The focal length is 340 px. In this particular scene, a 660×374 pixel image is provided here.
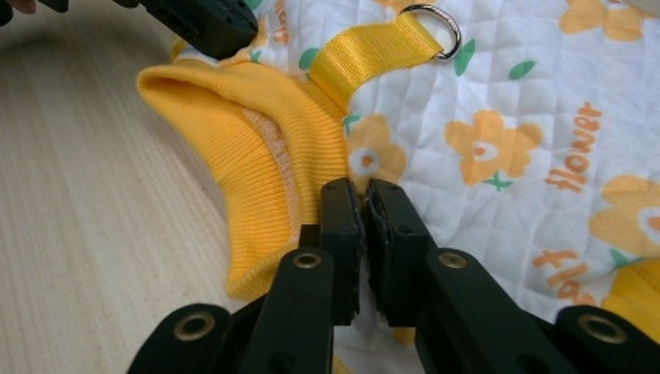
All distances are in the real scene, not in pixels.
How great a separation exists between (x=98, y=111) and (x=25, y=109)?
39mm

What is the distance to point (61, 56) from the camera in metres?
0.182

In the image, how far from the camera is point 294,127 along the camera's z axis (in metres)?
0.094

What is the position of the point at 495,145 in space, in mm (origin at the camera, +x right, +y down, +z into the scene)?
(48, -12, 97)

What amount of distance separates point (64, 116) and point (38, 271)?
77mm

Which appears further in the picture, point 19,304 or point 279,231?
point 19,304

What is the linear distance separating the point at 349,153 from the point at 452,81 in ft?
0.134

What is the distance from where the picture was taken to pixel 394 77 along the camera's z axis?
0.090 meters

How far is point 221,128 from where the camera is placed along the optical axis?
108 millimetres

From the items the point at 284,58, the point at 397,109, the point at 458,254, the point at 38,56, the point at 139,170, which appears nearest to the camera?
the point at 458,254

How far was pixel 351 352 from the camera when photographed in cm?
8.5

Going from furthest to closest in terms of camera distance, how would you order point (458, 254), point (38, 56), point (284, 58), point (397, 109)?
point (38, 56), point (284, 58), point (397, 109), point (458, 254)

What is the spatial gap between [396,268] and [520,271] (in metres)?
0.040

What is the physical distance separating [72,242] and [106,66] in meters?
0.098

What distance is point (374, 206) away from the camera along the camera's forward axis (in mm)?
86

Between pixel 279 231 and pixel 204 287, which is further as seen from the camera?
pixel 204 287

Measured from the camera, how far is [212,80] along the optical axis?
0.106 meters

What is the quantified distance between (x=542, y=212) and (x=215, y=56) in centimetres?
12.5

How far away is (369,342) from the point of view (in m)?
0.085

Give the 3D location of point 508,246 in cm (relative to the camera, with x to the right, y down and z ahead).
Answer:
(4.7, 1.6, 8.9)

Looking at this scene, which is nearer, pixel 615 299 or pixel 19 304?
pixel 615 299

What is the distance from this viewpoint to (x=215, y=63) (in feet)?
0.430

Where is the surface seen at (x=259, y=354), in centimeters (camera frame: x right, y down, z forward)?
(-1.0, 2.4, 4.8)
